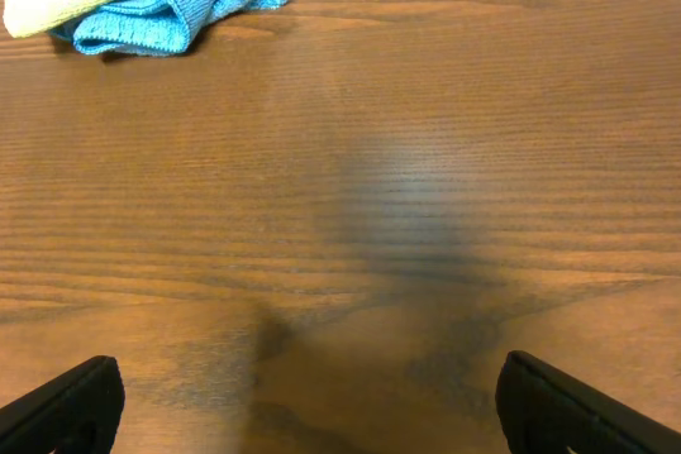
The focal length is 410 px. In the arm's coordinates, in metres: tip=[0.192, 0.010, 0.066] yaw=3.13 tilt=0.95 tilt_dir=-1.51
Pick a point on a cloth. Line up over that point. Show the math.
Cloth: at (144, 27)
Where the gripper would land: (318, 405)
Offset right in the picture ≈ -0.105 m
Offset up in the picture ≈ 0.215 m
Picture right, in the arm's axes = (cos(yaw), sin(yaw)) = (cos(3.13), sin(3.13)) = (-1.000, 0.012)
Picture up, in the arm's axes = (-sin(yaw), cos(yaw)) = (-0.012, -1.000)
Move = offset right · picture right + offset up · picture up = -0.105 · (-1.000, 0.012) + 0.215 · (-0.012, -1.000) = (0.102, -0.216) m
New position = tip + move = (0.192, 0.010) + (0.102, -0.216) = (0.294, -0.206) m
Distance to move = √(0.102² + (-0.216)²) = 0.239 m
Lined up to begin with (within 0.02 m)? 0.239 ≥ 0.02, so no
